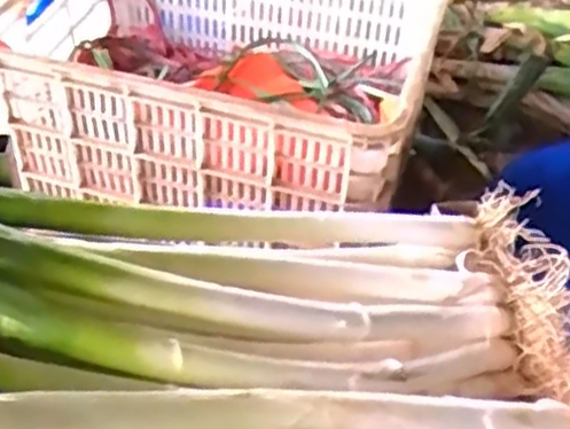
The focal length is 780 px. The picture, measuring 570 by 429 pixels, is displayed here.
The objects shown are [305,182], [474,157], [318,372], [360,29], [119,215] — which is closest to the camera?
[318,372]

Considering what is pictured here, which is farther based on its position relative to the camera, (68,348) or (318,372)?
(318,372)

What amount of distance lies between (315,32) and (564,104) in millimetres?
415

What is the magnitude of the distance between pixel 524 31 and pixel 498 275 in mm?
673

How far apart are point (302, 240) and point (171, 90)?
0.283 m

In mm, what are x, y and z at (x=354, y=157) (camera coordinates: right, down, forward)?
(70, -57, 788)

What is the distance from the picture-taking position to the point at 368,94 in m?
1.031

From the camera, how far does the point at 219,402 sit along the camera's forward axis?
1.405ft

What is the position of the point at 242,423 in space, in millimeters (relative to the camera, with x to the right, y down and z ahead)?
(-24, 115, 435)

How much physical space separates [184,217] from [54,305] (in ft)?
0.473

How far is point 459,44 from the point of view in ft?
3.858

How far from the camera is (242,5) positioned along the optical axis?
1.063 meters

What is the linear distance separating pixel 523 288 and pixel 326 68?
55.9 cm

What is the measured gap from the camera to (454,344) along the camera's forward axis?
559 mm

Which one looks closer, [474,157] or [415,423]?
[415,423]

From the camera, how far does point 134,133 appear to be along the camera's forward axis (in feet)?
2.857

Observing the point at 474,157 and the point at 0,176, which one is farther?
the point at 474,157

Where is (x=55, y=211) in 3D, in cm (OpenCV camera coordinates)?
(-15.8, -0.2, 53.1)

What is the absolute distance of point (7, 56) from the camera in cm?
85.6

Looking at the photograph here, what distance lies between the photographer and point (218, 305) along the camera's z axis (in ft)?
1.567

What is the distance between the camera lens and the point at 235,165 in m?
0.859

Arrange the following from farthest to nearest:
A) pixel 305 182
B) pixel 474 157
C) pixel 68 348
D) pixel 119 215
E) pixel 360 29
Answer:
pixel 474 157 > pixel 360 29 > pixel 305 182 > pixel 119 215 > pixel 68 348

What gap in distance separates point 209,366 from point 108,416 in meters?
0.069
